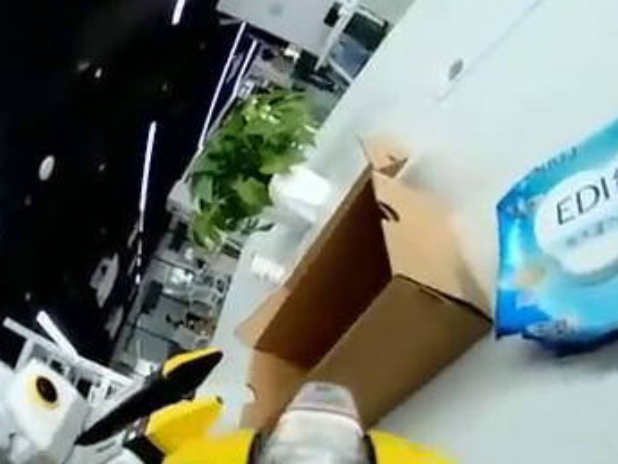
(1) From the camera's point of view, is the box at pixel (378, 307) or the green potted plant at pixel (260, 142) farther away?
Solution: The green potted plant.
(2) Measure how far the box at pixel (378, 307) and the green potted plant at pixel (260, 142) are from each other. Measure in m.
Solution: 0.579 meters.
